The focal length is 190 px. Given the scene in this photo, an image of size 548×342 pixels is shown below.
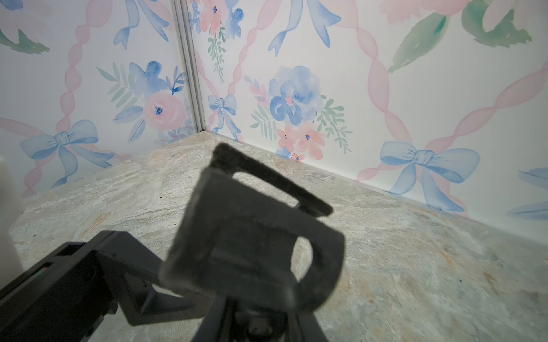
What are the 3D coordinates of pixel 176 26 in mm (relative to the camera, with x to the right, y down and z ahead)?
(-269, -425, 602)

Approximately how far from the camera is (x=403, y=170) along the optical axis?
40.6cm

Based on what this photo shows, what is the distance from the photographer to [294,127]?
0.52 metres

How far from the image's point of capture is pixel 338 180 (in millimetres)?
447

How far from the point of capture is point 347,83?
407 mm

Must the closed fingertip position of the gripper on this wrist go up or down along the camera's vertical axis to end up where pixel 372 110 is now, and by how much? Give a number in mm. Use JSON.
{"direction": "up", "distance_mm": 169}

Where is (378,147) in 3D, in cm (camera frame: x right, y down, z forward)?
(25.4, -4.9, 41.8)

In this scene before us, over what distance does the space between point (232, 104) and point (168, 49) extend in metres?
0.25

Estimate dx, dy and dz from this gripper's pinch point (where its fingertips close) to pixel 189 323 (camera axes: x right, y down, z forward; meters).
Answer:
(-0.083, 0.112, 0.124)

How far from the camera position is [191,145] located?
0.61m

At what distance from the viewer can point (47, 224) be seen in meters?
0.34

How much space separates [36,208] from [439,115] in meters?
0.78

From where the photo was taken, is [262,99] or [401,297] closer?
[401,297]

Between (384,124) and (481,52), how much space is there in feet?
0.50

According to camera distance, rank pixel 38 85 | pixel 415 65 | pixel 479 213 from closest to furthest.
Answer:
pixel 415 65
pixel 479 213
pixel 38 85

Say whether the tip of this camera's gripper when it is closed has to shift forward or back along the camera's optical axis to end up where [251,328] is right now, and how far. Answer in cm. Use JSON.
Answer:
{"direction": "back", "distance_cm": 3.0}

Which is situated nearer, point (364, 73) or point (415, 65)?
point (415, 65)

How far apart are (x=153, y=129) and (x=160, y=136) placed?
1.31 inches

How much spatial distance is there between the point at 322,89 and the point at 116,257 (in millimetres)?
458

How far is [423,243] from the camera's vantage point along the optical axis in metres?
0.31

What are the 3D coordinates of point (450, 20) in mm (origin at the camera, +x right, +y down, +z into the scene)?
(287, -215, 292)

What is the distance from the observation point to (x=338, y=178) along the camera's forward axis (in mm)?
453

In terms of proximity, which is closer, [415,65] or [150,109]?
[415,65]

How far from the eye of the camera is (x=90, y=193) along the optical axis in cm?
41.3

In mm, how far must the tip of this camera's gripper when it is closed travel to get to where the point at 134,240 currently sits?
89

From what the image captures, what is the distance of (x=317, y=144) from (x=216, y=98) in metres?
0.39

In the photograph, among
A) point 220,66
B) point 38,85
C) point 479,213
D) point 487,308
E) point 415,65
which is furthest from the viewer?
point 220,66
